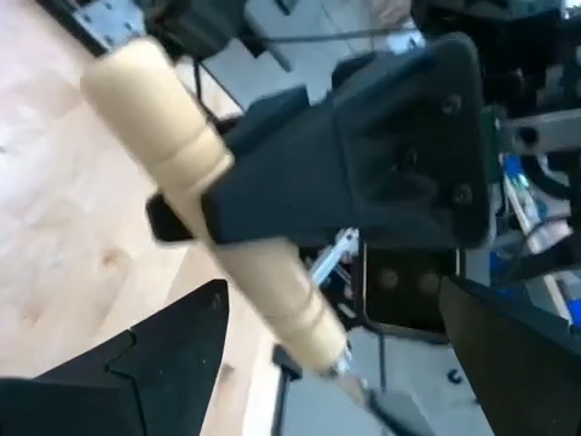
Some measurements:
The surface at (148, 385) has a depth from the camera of 62 mm.
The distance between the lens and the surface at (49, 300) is 323 mm.
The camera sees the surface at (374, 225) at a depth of 107 mm.
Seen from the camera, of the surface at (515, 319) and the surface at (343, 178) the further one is the surface at (343, 178).
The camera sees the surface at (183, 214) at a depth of 88 mm.
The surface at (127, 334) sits 72 mm from the camera.
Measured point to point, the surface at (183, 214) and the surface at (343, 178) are 40 mm apart.
